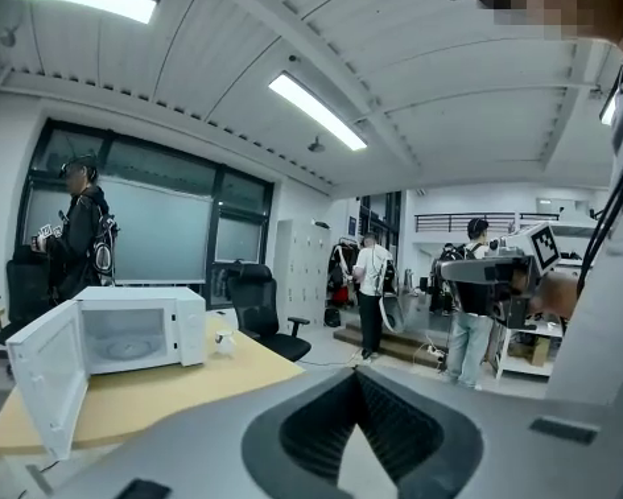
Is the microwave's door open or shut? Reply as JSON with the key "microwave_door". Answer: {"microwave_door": "open"}
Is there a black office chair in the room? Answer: Yes, there is a black office chair in the room.
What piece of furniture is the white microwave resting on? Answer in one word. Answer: Table
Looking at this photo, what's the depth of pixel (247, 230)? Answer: ~3.51 metres
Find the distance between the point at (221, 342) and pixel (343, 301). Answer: ~3.59 metres
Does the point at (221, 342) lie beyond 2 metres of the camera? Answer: No
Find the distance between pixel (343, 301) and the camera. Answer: ~4.16 metres
